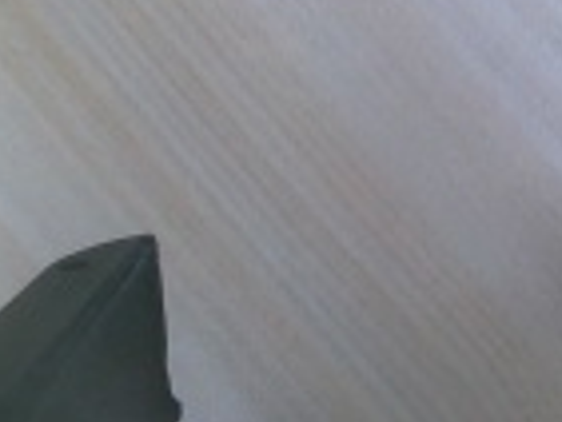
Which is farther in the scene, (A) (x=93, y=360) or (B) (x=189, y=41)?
(B) (x=189, y=41)

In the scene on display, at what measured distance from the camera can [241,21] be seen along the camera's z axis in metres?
0.15

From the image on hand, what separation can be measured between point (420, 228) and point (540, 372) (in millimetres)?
33

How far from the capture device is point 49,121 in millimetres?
162

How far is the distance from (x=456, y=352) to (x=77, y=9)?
0.09 m

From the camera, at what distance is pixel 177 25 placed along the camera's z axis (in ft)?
0.51

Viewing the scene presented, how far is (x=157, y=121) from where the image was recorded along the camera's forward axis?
158 millimetres

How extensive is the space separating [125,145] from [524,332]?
3.06 inches

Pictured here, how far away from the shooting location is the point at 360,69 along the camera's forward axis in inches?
5.91

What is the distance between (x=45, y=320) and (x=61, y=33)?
0.293 ft

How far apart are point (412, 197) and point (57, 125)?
0.06 metres

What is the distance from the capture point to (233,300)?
158mm

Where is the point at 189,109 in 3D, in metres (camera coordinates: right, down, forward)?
(-0.015, -0.018, 0.157)

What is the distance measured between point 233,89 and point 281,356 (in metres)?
0.05

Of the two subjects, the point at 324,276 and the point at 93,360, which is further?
the point at 324,276

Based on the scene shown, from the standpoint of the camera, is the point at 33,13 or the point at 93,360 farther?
the point at 33,13

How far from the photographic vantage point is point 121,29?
0.16 meters

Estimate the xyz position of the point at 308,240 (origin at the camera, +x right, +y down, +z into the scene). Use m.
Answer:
(0.005, 0.005, 0.154)

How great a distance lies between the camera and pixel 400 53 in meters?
0.15

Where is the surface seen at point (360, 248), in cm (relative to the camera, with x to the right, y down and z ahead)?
(1.4, 0.7, 15.2)

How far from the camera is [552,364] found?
14.7 centimetres
